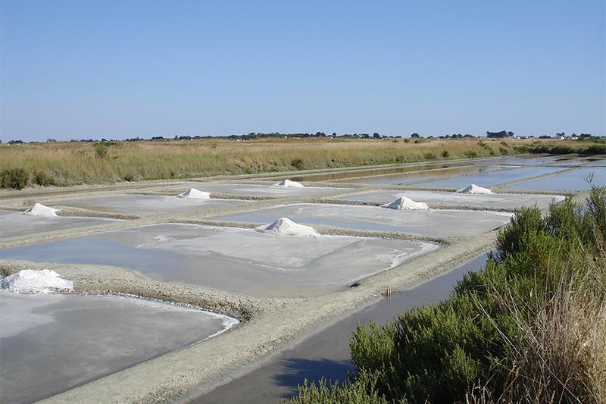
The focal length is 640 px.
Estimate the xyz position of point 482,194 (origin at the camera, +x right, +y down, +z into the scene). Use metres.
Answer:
(5.59, -0.24, 19.75)

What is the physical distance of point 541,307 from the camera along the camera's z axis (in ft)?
13.4

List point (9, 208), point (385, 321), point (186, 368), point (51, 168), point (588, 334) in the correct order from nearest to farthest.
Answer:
point (588, 334) < point (186, 368) < point (385, 321) < point (9, 208) < point (51, 168)

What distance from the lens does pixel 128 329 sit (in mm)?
6363

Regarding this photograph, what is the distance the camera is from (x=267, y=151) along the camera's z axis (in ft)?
136

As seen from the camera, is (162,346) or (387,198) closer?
(162,346)

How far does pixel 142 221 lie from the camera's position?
45.9 ft

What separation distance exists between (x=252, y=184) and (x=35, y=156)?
10635mm

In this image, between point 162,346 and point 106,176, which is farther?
point 106,176

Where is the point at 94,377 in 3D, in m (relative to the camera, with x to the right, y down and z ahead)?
(-1.68, 1.40, 5.10)

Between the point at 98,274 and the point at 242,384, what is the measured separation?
14.2ft

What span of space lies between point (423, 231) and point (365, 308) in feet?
18.8

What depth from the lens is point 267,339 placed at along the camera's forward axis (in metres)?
5.91

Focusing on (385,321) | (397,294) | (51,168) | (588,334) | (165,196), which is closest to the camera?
(588,334)

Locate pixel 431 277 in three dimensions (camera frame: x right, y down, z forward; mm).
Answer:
(1721, 1005, 8516)

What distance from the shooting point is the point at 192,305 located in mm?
7254

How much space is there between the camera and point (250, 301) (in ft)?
23.7

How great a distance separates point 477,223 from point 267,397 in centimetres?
970

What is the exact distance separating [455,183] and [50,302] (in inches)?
823

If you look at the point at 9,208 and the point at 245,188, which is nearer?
the point at 9,208

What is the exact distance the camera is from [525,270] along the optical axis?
21.5ft

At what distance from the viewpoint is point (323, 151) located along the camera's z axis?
145 ft

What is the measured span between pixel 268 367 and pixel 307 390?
198cm
